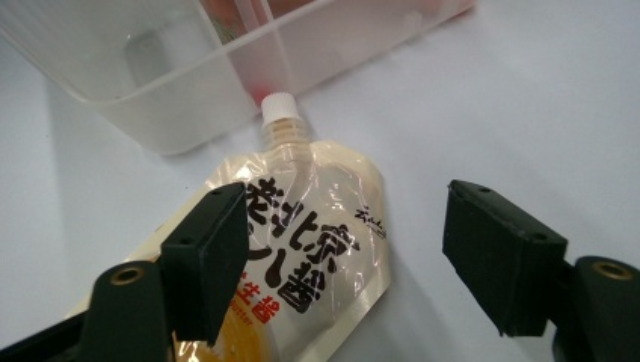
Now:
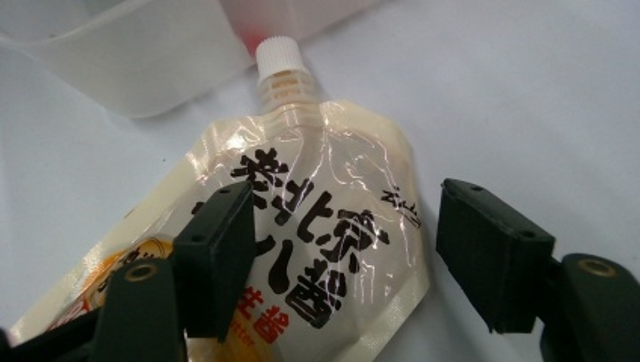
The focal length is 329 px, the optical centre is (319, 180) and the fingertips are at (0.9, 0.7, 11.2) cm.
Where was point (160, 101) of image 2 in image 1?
[186, 142]
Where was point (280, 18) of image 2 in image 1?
[281, 78]
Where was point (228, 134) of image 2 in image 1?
[238, 167]
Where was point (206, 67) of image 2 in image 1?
[222, 115]
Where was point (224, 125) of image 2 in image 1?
[235, 160]
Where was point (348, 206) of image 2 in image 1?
[329, 221]
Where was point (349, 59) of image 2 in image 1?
[336, 108]
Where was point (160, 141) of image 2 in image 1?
[184, 172]
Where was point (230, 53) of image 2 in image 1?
[241, 105]
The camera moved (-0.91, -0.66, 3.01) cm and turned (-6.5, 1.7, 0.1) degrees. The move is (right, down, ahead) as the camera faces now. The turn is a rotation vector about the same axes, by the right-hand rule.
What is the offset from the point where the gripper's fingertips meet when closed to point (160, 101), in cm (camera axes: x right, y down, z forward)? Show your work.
Match in image 1: (186, 142)
Lens distortion: small
Corrected for the turn = (186, 142) rotated by (6.5, -1.7, -0.1) degrees = (172, 103)
Parallax in x = 172 - 160 = 12 px
Pixels from centre = 172 - 319 = -147 px
Depth = (focal length · move right - pixels from centre · move ahead) / parallax = (329 · (-0.91) - (-147) · 3.01) / 12 = (-299.39 - (-442.47)) / 12 = 143.08 / 12 = 11.9 cm
Right of the camera = (x - centre x) · depth / focal length = (160 - 319) · 11.9 / 329 = -5.8 cm
Down from the camera = (y - centre y) · depth / focal length = (101 - 180) · 11.9 / 329 = -2.9 cm
From the fingertips = (right, down, depth) - fingertips = (-5.8, -2.9, 11.9) - (0.9, 0.7, 11.2) = (-6.7, -3.6, 0.7) cm
Between the fingers? no
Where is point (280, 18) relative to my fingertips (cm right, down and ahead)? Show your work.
Match in image 1: (281, 78)
Lens distortion: small
Corrected for the turn = (281, 78) rotated by (6.5, -1.7, -0.1) degrees = (269, 35)
Parallax in y = 35 - 18 = 17 px
Pixels from centre = 35 - 180 = -145 px
Depth = (focal length · move down - pixels from centre · move ahead) / parallax = (329 · (-0.66) - (-145) · 3.01) / 17 = (-217.14 - (-436.45)) / 17 = 219.31 / 17 = 12.9 cm
Right of the camera = (x - centre x) · depth / focal length = (280 - 319) · 12.9 / 329 = -1.5 cm
Down from the camera = (y - centre y) · depth / focal length = (18 - 180) · 12.9 / 329 = -6.4 cm
From the fingertips = (right, down, depth) - fingertips = (-1.5, -6.4, 12.9) - (0.9, 0.7, 11.2) = (-2.4, -7.1, 1.7) cm
Between the fingers? no
